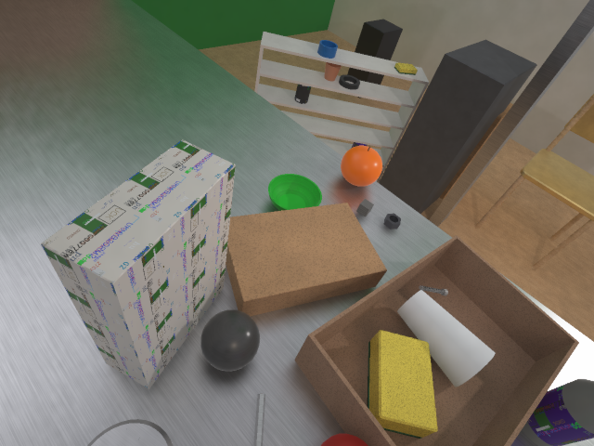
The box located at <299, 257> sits 47.8 cm from the camera.
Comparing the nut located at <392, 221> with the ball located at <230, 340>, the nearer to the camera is the ball.
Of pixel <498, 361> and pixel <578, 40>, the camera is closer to pixel <498, 361>.
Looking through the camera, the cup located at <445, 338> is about 42.9 cm away.
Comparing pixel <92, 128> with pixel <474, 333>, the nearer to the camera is pixel <474, 333>.
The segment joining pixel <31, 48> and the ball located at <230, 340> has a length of 82.4 cm.
